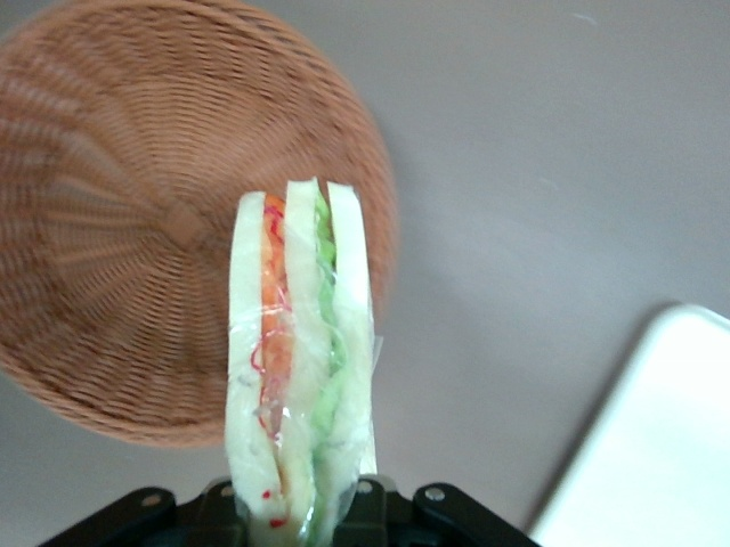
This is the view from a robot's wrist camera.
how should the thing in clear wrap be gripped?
hold it gently so the soft bread doesn't get squashed.
What's the difference between how far point x=593, y=505 is and how far point x=281, y=282 is from the camera? Use centimeters. Just the number.
22
How far is the sandwich seen at x=299, y=365 located from point x=314, y=234? Use centimeters. Just the number.
4
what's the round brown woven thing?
a wicker basket
Of the two, the sandwich seen at x=299, y=365 and point x=576, y=464, which one is farther back?
point x=576, y=464
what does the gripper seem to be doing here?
it seems to be moving a wrapped sandwich to or from a basket.
